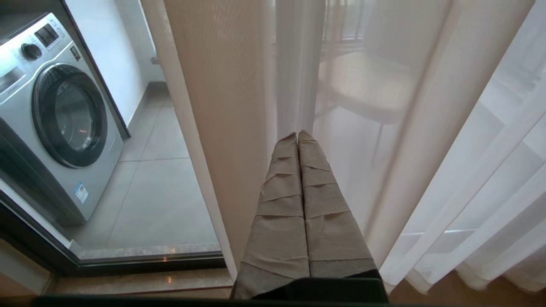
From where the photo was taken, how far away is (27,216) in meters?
0.925

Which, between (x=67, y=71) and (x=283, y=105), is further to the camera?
(x=67, y=71)

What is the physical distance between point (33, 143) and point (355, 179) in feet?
3.716

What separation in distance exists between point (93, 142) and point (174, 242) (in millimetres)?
617

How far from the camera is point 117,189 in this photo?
55.69 inches

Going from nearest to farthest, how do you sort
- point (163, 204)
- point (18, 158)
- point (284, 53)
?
point (284, 53), point (18, 158), point (163, 204)

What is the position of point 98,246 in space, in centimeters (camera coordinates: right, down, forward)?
(-79.2, 40.2, 122.9)

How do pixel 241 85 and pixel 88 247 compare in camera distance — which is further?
pixel 88 247

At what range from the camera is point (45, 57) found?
103.9 cm

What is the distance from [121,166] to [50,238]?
21.77 inches

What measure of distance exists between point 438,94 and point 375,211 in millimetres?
268

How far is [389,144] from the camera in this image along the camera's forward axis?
0.455 m

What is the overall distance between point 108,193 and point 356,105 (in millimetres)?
1418

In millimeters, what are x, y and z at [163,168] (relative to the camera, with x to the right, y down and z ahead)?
(-604, 63, 1493)

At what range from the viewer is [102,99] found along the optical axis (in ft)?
4.511

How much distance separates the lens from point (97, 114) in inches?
52.71

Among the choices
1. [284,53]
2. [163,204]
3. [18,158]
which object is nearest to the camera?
[284,53]

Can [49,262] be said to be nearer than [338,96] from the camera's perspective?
No

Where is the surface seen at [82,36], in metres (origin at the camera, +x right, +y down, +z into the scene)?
(-0.909, -0.575, 1.287)

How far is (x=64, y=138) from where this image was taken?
3.664 ft

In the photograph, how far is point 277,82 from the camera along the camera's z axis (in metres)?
0.365

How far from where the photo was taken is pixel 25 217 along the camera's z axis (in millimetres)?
912

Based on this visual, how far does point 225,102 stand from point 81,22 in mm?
1367
